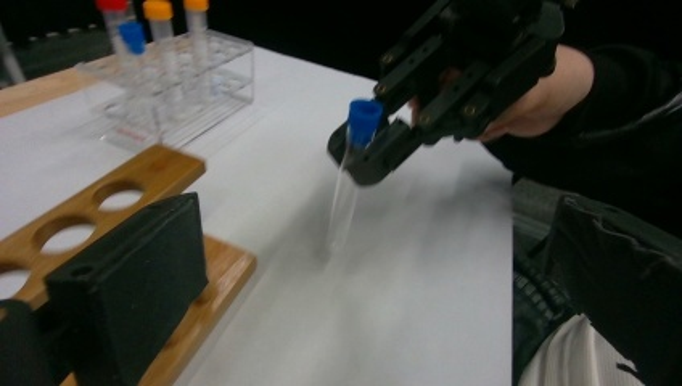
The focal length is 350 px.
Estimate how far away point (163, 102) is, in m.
0.31
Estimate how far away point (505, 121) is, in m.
0.22
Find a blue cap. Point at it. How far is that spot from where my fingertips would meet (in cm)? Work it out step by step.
Where the fingertips would meet: pixel (370, 216), depth: about 11.4 cm
Blue cap: pixel (365, 113), depth: about 18.3 cm
Forward = object depth - fingertip depth = 18.3 - 11.4 = 6.9 cm
Right of the fingertips: about 0.3 cm
Down from the fingertips: about -4.9 cm
Distance = sqrt(forward^2 + right^2 + down^2) = sqrt(6.9^2 + 0.3^2 + (-4.9)^2) = 8.5 cm
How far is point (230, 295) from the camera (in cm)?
22.5
